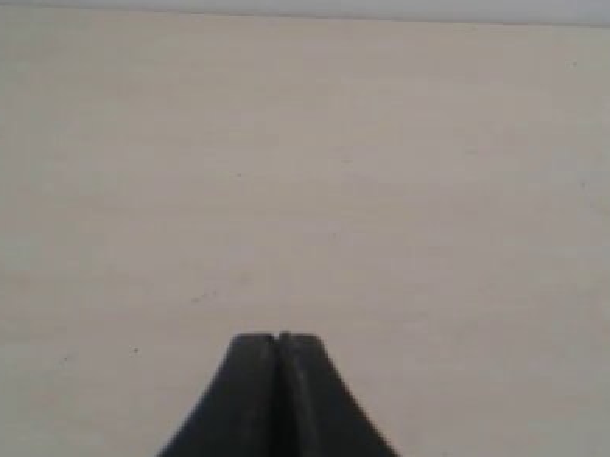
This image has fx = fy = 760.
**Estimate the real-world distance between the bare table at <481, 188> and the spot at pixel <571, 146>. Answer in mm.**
87

